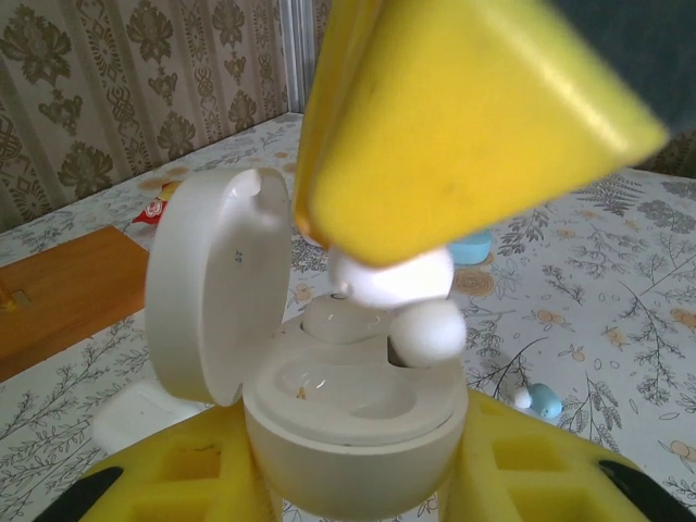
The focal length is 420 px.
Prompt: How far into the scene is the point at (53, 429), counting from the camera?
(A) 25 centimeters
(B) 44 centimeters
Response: (A) 25 centimeters

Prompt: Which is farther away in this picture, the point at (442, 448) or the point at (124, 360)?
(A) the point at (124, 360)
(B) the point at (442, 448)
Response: (A) the point at (124, 360)

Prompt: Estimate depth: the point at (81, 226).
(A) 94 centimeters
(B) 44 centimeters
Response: (B) 44 centimeters

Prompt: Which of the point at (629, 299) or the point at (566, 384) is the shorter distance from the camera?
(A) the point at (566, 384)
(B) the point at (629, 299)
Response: (A) the point at (566, 384)

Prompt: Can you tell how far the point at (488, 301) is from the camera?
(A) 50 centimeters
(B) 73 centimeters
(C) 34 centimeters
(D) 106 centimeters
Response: (C) 34 centimeters

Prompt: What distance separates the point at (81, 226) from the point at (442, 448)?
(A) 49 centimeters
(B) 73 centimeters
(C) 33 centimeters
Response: (A) 49 centimeters

